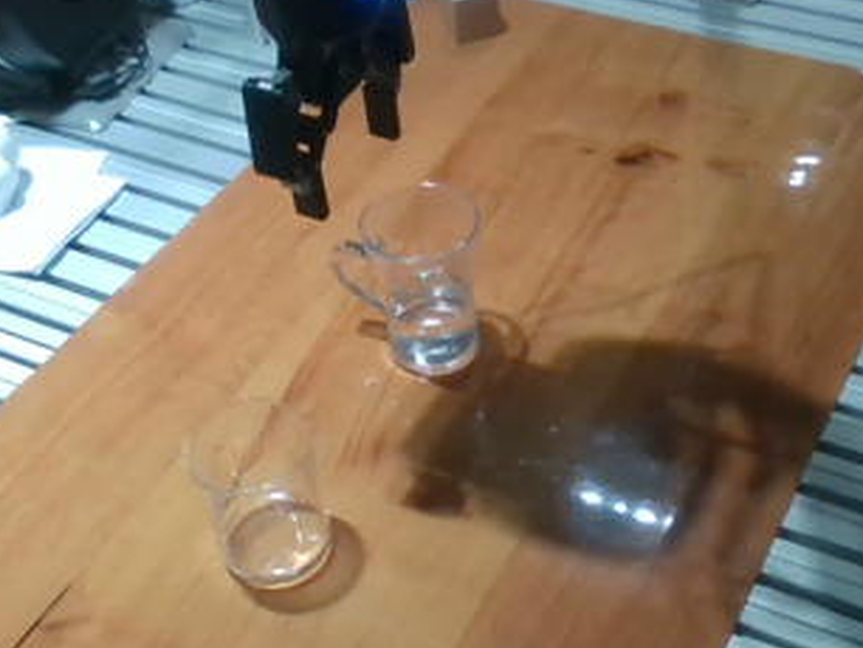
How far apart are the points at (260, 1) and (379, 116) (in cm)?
14.1
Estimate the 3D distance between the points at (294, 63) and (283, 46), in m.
0.01
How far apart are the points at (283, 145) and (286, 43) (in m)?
0.06
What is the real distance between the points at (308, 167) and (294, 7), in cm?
9.4
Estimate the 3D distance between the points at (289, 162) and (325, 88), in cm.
5.1
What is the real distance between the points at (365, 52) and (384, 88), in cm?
6.4
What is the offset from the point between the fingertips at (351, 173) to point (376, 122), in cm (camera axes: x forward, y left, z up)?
2.0, -1.4, 3.8
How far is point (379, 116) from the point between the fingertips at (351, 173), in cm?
4.6
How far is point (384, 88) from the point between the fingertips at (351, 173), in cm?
5.8
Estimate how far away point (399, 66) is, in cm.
83.3
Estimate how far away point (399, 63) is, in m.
0.83
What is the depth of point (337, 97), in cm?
76.0
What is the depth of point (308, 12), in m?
0.71
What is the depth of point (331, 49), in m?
0.75
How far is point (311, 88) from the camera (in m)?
0.75
